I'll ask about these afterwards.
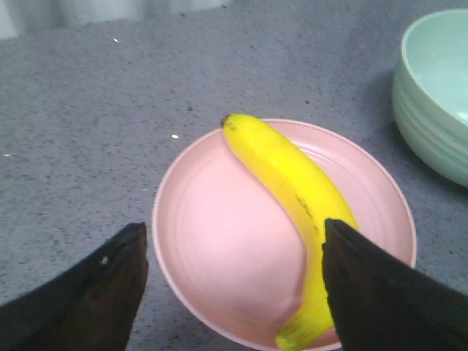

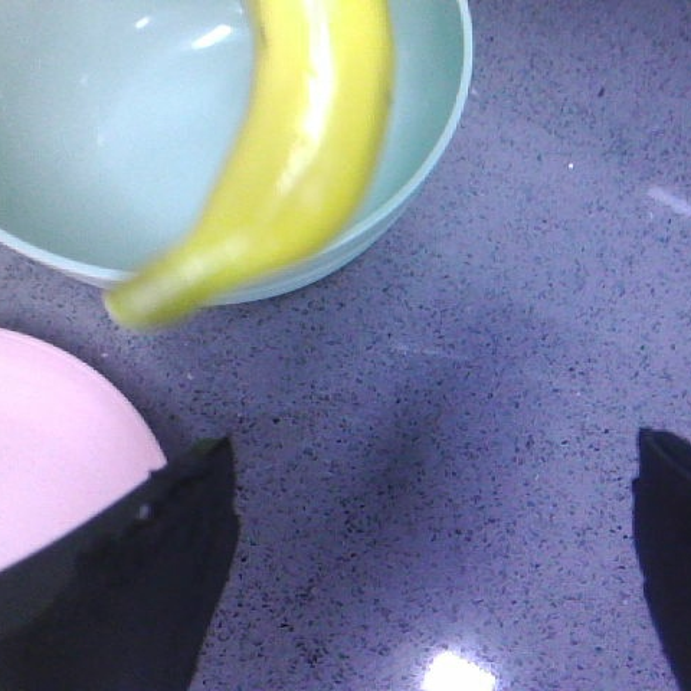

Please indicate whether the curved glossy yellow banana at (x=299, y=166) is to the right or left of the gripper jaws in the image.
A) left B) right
A

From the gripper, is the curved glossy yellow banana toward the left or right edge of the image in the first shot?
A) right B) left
A

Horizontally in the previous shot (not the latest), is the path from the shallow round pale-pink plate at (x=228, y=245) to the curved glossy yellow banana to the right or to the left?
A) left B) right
B

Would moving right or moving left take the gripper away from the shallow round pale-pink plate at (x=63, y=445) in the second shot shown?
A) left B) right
B

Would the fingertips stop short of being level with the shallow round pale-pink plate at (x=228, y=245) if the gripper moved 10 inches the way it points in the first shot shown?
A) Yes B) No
B

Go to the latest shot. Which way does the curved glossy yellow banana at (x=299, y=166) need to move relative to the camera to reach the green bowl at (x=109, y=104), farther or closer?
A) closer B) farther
B

